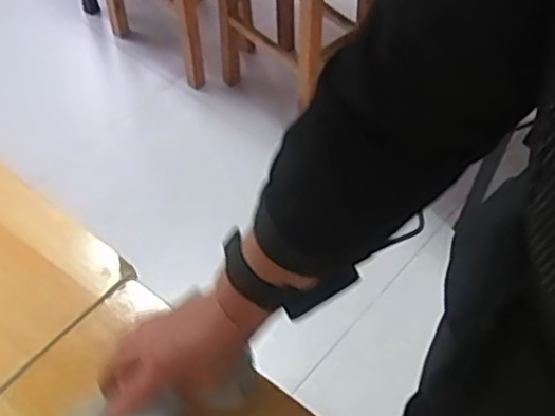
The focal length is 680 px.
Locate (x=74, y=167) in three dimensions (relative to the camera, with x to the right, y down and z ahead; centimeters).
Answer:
(-42.4, -8.2, 146.9)

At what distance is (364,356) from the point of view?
128.7cm

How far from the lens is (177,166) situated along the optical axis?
1560 millimetres

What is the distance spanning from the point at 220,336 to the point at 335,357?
0.805 meters

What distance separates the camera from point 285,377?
127.1 cm

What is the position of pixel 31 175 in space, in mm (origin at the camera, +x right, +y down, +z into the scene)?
(-497, -62, 1422)

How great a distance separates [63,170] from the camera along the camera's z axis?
4.787 ft

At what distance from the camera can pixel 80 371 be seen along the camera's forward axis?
1.934ft

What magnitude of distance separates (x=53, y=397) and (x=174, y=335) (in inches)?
5.32

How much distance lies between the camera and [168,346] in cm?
52.1

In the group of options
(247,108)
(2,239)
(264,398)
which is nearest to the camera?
(264,398)

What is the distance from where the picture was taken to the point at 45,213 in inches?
26.87

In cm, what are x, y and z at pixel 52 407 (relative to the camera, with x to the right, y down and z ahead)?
(-18.6, 16.7, 56.8)

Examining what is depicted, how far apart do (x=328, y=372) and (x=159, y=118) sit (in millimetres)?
720

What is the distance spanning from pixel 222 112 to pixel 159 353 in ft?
3.948

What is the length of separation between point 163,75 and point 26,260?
1134 millimetres

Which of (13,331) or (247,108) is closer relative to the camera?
(13,331)

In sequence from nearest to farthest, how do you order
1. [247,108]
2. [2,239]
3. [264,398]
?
1. [264,398]
2. [2,239]
3. [247,108]

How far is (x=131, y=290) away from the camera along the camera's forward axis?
2.091 ft

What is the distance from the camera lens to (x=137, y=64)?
1726 millimetres

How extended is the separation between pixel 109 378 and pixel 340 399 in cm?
80.8

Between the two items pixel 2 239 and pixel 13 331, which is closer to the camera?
pixel 13 331

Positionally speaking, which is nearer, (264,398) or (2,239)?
(264,398)
